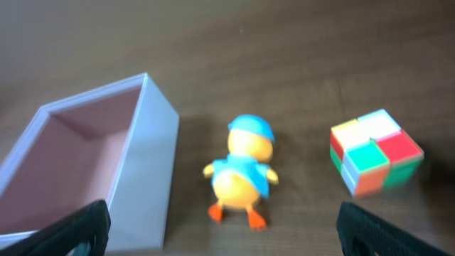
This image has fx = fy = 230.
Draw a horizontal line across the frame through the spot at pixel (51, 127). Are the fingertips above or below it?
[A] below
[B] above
[A] below
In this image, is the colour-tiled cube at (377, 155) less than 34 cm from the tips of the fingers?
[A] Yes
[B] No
[A] Yes
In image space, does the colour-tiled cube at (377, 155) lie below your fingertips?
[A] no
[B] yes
[A] no
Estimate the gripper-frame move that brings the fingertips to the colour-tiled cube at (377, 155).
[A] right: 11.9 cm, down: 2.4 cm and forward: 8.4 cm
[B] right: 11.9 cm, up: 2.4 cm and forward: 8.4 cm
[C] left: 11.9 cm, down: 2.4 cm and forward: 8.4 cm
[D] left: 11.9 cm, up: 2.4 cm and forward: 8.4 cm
[A] right: 11.9 cm, down: 2.4 cm and forward: 8.4 cm
